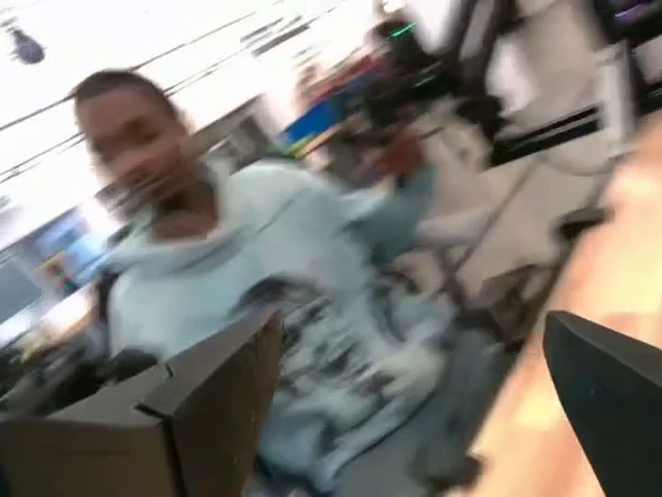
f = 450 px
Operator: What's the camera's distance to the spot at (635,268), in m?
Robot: ~0.354 m
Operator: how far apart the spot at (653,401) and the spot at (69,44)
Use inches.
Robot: ~122.7 in
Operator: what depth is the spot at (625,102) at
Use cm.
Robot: ~54.0 cm
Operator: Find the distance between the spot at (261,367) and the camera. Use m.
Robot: ~0.094 m
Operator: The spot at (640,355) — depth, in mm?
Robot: ~74 mm
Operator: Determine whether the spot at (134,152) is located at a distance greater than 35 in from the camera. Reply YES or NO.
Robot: NO
